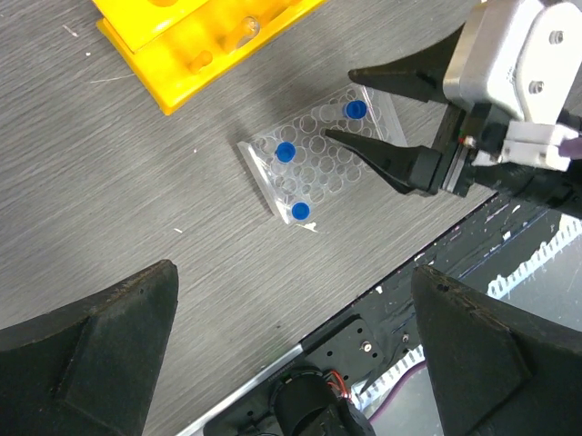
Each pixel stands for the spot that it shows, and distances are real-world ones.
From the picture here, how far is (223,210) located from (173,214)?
4.2 cm

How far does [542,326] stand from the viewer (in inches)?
3.28

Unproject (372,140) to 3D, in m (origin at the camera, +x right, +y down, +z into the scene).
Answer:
(0.056, -0.053, 0.268)

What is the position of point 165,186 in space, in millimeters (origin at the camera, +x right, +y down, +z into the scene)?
(-104, -26, 328)

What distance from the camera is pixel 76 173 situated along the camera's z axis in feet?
1.000

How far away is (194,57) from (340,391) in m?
0.343

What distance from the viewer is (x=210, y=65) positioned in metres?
0.303

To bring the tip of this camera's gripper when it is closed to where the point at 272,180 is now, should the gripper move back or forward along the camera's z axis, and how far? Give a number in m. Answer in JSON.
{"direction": "forward", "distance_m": 0.200}

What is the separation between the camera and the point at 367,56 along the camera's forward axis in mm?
357

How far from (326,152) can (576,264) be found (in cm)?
40.5

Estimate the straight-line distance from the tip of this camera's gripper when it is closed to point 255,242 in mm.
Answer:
219

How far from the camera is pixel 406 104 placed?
1.249 ft

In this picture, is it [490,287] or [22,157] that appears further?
[490,287]

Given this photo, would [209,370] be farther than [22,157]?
Yes

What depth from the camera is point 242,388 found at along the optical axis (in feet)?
1.301

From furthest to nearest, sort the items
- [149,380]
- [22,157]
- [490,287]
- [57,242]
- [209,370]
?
1. [490,287]
2. [209,370]
3. [57,242]
4. [22,157]
5. [149,380]

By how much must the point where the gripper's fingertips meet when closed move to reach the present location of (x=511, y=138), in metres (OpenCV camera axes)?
(0.089, -0.051, 0.009)

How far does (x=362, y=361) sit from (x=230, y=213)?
0.732 ft

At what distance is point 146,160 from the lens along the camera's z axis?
31.9 centimetres

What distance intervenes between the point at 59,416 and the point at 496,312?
3.80 inches

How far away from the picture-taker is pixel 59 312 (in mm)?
94

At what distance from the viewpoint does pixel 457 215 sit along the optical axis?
1.425 feet

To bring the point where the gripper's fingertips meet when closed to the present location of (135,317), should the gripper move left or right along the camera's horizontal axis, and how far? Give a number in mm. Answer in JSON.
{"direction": "left", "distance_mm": 45}

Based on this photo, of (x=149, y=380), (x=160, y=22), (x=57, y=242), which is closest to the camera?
(x=149, y=380)

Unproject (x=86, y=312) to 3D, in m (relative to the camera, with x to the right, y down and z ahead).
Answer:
(-0.048, 0.022, 0.093)

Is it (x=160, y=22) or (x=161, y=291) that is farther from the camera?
(x=160, y=22)

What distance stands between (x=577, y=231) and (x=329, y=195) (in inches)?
14.25
